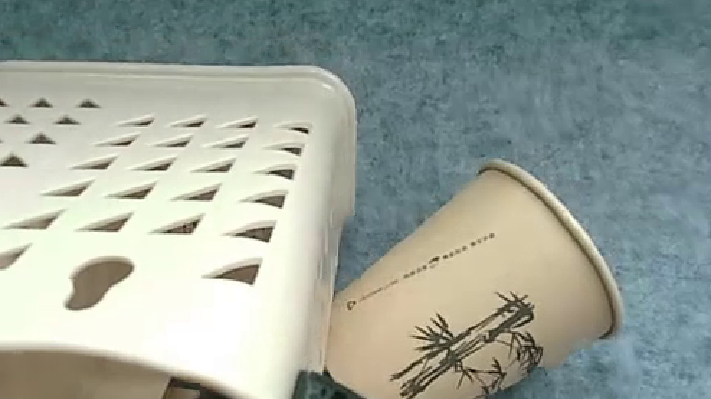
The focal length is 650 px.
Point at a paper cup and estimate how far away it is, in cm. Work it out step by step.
Location: (474, 301)
Edges: (403, 239), (523, 377)
Size in pixels = sqrt((523 - 403)^2 + (377 - 239)^2) = 183 px
True size: about 6.4 cm
Depth = focal length * true size / size in pixels = 650 * 6.4 / 183 = 22.7 cm
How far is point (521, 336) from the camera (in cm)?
21.6
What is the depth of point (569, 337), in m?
0.221
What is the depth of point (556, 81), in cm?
29.0
